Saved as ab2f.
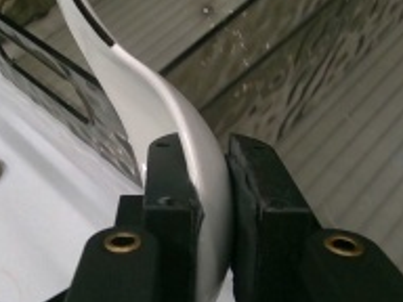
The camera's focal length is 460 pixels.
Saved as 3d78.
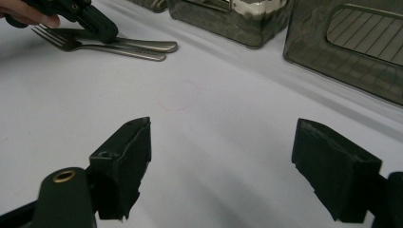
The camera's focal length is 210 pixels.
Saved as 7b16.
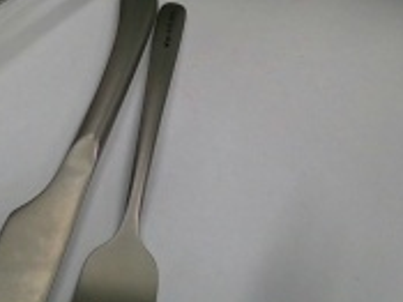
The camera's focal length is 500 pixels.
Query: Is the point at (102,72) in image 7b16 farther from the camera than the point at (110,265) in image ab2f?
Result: yes
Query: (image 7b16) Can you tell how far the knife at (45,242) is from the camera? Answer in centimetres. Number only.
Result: 15.4
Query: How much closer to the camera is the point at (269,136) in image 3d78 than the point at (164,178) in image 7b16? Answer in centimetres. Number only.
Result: 2.7
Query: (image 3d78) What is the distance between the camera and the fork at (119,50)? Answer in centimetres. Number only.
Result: 25.0
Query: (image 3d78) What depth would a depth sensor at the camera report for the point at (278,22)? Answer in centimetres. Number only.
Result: 22.0
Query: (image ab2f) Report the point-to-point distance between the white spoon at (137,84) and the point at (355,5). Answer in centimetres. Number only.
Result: 15.7
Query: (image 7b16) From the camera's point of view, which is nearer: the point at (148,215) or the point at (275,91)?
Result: point at (148,215)
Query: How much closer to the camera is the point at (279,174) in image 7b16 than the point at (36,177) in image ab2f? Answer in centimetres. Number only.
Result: 5.5
